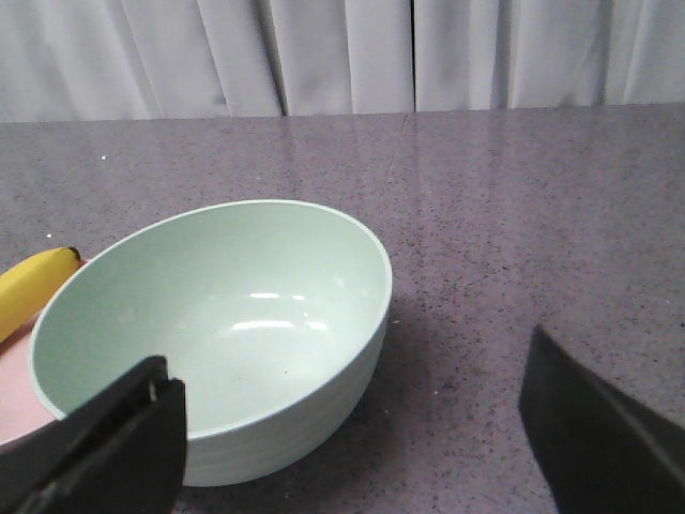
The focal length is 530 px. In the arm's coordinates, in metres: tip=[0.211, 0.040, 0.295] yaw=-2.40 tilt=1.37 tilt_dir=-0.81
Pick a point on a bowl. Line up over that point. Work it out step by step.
Bowl: pixel (260, 297)
Going straight down, the gripper lands: below the image
Error right in the image: about -0.083 m
Error up in the image: about 0.232 m
Image right, in the arm's axes = (cos(yaw), sin(yaw)) = (cos(-2.40), sin(-2.40)) = (-0.737, -0.675)
Image up, in the arm's axes = (-sin(yaw), cos(yaw)) = (0.675, -0.737)
Move = error right * image right + error up * image up = -0.083 * (-0.737, -0.675) + 0.232 * (0.675, -0.737) = (0.218, -0.115) m
Goal = tip + move = (0.211, 0.040) + (0.218, -0.115) = (0.429, -0.075) m
Length of the move = sqrt(0.218^2 + (-0.115)^2) = 0.246 m
Lined up to begin with (within 0.02 m)? 0.246 >= 0.02, so no
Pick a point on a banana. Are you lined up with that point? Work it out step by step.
Banana: pixel (29, 284)
Going straight down, the gripper lands: below the image
Error right in the image: about -0.273 m
Error up in the image: about 0.265 m
Image right, in the arm's axes = (cos(yaw), sin(yaw)) = (cos(-2.40), sin(-2.40)) = (-0.737, -0.675)
Image up, in the arm's axes = (-sin(yaw), cos(yaw)) = (0.675, -0.737)
Move = error right * image right + error up * image up = -0.273 * (-0.737, -0.675) + 0.265 * (0.675, -0.737) = (0.380, -0.011) m
Goal = tip + move = (0.211, 0.040) + (0.380, -0.011) = (0.591, 0.029) m
Length of the move = sqrt(0.380^2 + (-0.011)^2) = 0.380 m
Lined up (within 0.02 m)? 0.380 >= 0.02, so no
